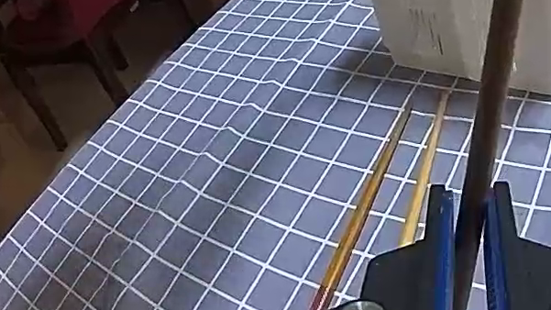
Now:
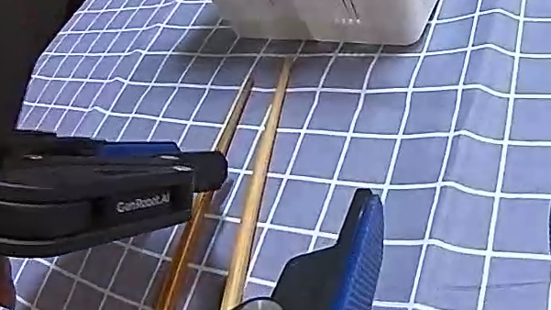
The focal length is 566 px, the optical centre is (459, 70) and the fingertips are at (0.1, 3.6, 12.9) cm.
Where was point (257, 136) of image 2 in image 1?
[418, 152]
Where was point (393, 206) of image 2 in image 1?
[538, 223]
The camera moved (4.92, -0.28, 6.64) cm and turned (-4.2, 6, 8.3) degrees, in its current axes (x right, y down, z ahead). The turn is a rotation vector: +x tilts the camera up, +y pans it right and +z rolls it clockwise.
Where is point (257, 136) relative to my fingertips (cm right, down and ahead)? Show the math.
Same point in image 1: (418, 152)
Lens distortion: too large to triangulate
Depth ≈ 28.2 cm
Right of the camera ≈ -10.6 cm
Down from the camera ≈ 3.5 cm
From the fingertips = (right, down, depth) - fingertips = (-10.6, 3.5, 28.2) - (0.1, 3.6, 12.9) = (-10.7, -0.1, 15.3) cm
Would closing now pinch that exact spot? no
